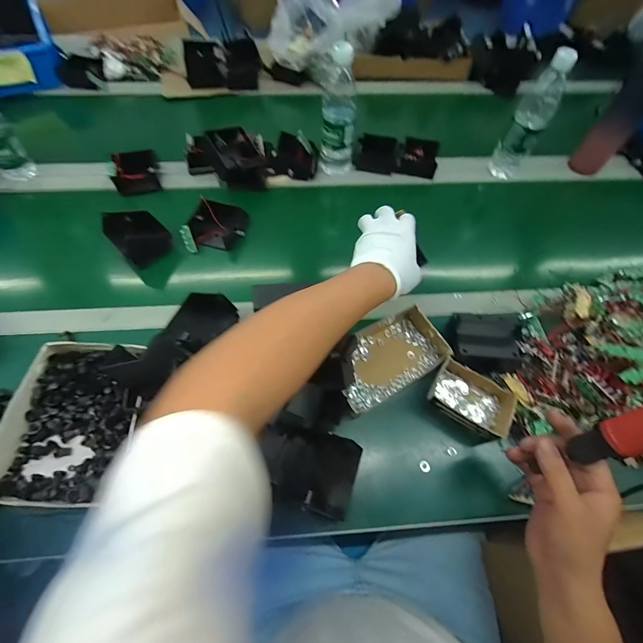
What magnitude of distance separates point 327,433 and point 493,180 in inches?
27.90

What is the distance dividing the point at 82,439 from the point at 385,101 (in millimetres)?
1105

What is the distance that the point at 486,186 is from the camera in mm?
782

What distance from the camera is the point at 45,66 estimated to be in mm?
792

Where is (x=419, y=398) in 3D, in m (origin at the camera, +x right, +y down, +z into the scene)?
(0.143, 0.112, 0.479)

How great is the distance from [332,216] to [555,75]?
1.590 ft

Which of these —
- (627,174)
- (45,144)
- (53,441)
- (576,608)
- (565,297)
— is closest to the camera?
(576,608)

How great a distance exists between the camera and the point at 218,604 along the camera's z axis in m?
0.15

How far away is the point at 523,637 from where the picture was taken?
17.97 inches

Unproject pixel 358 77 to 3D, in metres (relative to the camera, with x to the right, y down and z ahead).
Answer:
(0.107, -0.705, 0.948)

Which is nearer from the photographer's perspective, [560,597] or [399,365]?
[560,597]

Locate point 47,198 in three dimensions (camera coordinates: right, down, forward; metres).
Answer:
(-0.659, -0.296, 0.786)

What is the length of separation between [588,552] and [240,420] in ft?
1.10

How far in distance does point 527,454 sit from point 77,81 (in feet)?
4.06

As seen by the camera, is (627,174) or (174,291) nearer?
(627,174)

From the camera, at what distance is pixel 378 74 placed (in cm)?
93.6

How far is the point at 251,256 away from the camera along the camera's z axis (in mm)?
870

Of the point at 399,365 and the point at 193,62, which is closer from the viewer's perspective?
the point at 399,365

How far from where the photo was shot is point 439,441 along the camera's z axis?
0.46m

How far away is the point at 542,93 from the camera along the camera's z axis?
607 millimetres

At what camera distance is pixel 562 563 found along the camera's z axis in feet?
0.99

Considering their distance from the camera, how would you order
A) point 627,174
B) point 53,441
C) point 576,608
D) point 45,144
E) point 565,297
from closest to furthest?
point 576,608 → point 53,441 → point 565,297 → point 627,174 → point 45,144

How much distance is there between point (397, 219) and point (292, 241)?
43.2 centimetres
